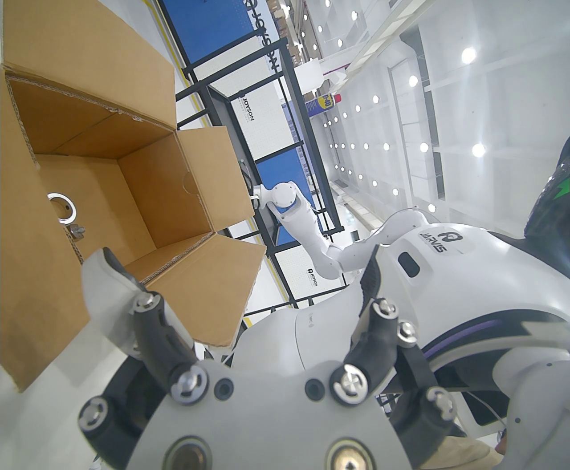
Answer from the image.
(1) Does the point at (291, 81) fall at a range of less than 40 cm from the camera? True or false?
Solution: false
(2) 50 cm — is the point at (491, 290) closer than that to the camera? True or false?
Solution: true
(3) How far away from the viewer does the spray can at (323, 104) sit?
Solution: 89.9 cm
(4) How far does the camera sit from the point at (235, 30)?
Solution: 245.7 cm
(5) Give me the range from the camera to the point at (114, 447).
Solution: 5.2 cm
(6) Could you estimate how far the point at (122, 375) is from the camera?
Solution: 7.6 cm
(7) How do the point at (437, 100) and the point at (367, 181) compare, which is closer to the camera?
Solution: the point at (437, 100)
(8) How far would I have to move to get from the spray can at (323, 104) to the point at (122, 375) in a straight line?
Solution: 107.3 cm
